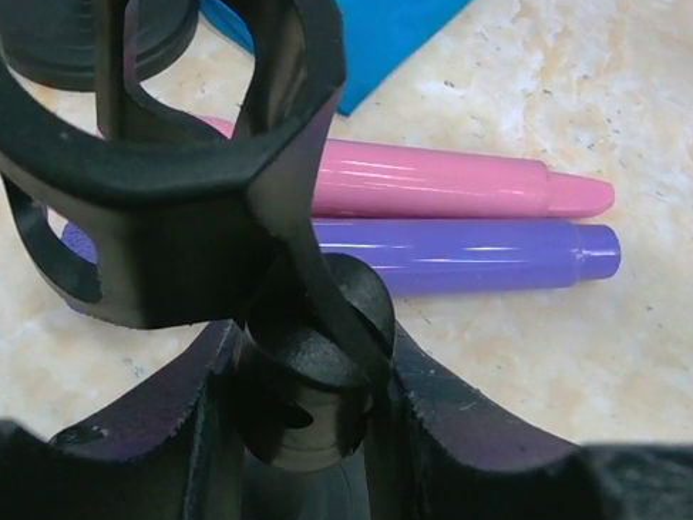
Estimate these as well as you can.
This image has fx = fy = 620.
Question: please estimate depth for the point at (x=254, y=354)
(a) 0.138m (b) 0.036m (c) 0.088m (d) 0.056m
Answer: c

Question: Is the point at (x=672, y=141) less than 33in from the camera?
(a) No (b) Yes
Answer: b

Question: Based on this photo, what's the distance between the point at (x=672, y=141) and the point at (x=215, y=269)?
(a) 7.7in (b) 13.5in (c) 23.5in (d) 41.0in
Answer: b

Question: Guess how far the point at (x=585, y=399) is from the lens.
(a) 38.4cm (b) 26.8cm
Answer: b

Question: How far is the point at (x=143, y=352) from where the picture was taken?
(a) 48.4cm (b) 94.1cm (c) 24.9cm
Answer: c

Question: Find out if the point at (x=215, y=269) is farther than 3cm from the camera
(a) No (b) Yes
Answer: b

